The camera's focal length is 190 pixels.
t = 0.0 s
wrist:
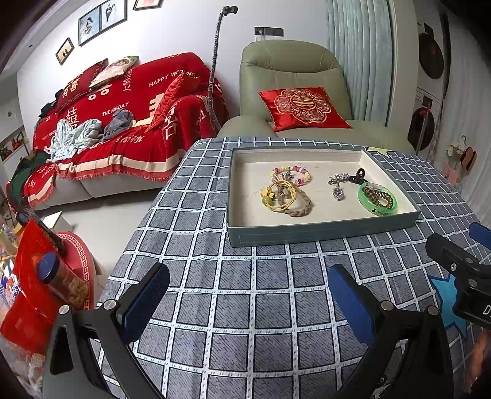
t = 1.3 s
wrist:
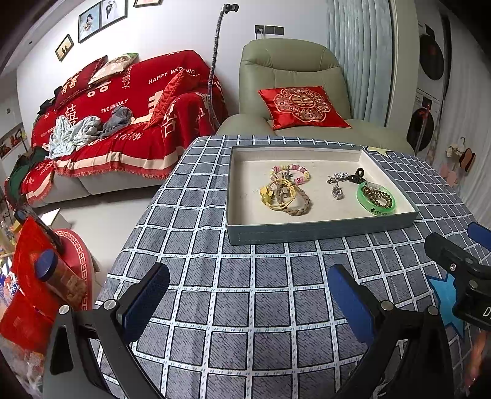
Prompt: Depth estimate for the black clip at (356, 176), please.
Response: 11.8 in

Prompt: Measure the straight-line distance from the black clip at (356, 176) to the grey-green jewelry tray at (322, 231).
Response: 6.5 in

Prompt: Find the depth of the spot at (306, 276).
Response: 7.4 in

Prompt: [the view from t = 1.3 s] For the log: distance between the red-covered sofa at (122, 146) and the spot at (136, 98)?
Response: 25.5 in

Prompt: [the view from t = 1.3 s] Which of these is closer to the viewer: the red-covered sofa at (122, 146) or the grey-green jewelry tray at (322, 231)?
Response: the grey-green jewelry tray

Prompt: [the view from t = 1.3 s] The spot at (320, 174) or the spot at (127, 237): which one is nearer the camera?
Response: the spot at (320, 174)

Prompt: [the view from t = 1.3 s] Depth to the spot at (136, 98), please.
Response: 44.9 in

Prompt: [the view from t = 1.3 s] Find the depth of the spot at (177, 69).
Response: 42.8 in

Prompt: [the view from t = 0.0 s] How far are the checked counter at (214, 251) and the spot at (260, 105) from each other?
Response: 42.4 in

